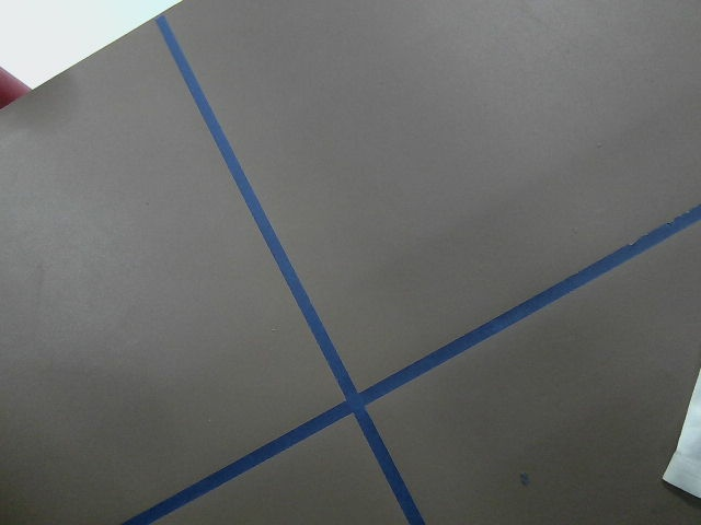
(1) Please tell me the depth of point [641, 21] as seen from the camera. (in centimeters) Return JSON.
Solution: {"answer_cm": 40.9}
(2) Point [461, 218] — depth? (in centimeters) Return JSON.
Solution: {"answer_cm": 39.7}
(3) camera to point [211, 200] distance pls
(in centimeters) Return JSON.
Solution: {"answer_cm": 43.2}
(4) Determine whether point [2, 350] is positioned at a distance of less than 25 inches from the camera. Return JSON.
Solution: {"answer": true}
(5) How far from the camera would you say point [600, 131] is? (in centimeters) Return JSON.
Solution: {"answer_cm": 39.5}
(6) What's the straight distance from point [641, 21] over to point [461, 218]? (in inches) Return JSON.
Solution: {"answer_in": 8.6}
